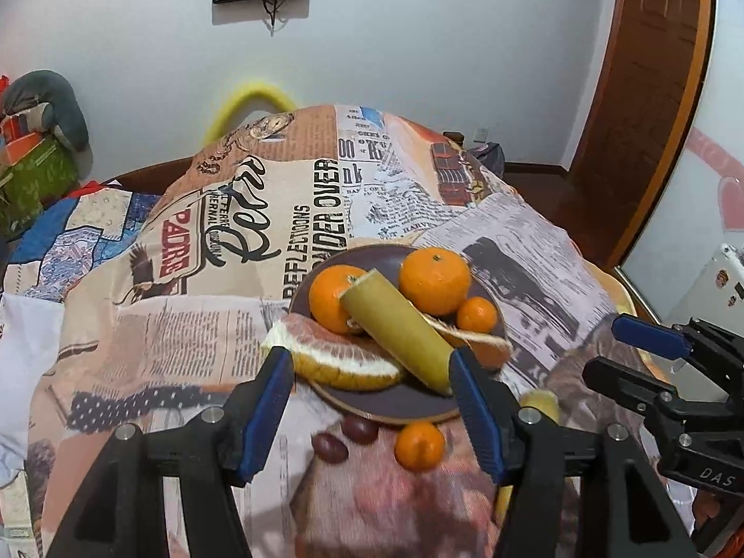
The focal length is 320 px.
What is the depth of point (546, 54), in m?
1.395
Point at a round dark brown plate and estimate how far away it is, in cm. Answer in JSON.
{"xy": [408, 402], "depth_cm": 22.8}
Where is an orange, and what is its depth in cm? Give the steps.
Position in the image: (434, 280)
Edges: (400, 270), (468, 290)
Span in pixels = √((468 − 400)² + (290 − 270)²) = 71 px
True span ≈ 6.3 cm
Depth = focal length × true span ÷ span in pixels = 320 × 6.3 ÷ 71 = 28.4 cm
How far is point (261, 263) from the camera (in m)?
0.330
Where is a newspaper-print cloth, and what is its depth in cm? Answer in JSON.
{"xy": [165, 326], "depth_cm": 24.2}
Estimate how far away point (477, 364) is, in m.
0.102
